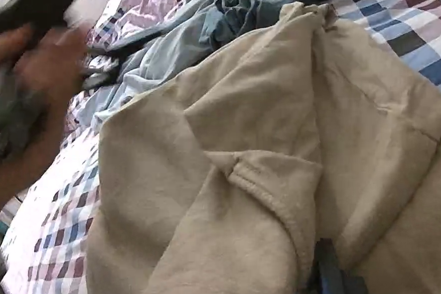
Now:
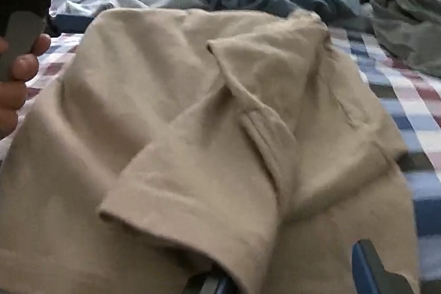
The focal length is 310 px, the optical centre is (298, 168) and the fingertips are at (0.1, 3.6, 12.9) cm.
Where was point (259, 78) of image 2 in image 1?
[247, 124]
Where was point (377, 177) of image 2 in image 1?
[430, 166]
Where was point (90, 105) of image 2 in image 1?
[126, 224]
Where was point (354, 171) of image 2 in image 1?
[396, 178]
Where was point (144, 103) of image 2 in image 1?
[166, 199]
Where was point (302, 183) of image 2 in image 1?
[346, 219]
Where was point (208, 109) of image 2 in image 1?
[216, 178]
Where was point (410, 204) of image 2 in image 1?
out of view
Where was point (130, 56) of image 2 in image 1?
[140, 157]
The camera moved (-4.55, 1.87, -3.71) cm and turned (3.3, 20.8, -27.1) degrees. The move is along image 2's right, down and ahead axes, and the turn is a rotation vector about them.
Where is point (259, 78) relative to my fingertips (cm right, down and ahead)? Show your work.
Match in image 1: (247, 124)
Lens distortion: small
With the camera's turn undone = (247, 124) rotated by (-3.3, -20.8, 27.1) degrees = (150, 89)
Parallax in x = 150 - 259 = -109 px
Pixels from centre = 150 - 298 = -148 px
Depth = (focal length · move right - pixels from centre · move ahead) / parallax = (310 · (-4.55) - (-148) · (-3.71)) / (-109) = (-1410.5 - 549.08) / (-109) = -1959.58 / (-109) = 18.0 cm
Right of the camera ≈ -2.3 cm
Down from the camera ≈ -5.4 cm
Offset = (right, down, depth) - fingertips = (-2.3, -5.4, 18.0) - (0.1, 3.6, 12.9) = (-2.4, -9.0, 5.1) cm
Between the fingers? no
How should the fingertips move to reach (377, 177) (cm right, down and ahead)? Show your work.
Match in image 1: (430, 166)
Lens distortion: small
With the camera's turn undone = (430, 166) rotated by (-3.3, -20.8, 27.1) degrees = (298, 214)
Parallax in x = 298 - 377 = -79 px
Pixels from centre = 298 - 298 = 0 px
Depth = (focal length · move right - pixels from centre · move ahead) / parallax = (310 · (-4.55) - 0 · (-3.71)) / (-79) = (-1410.5 - 0) / (-79) = -1410.5 / (-79) = 17.9 cm
Right of the camera = (x - centre x) · depth / focal length = (377 - 298) · 17.9 / 310 = 4.6 cm
Down from the camera = (y - centre y) · depth / focal length = (177 - 168) · 17.9 / 310 = 0.5 cm
Offset = (right, down, depth) - fingertips = (4.6, 0.5, 17.9) - (0.1, 3.6, 12.9) = (4.5, -3.1, 5.0) cm
Between the fingers? no
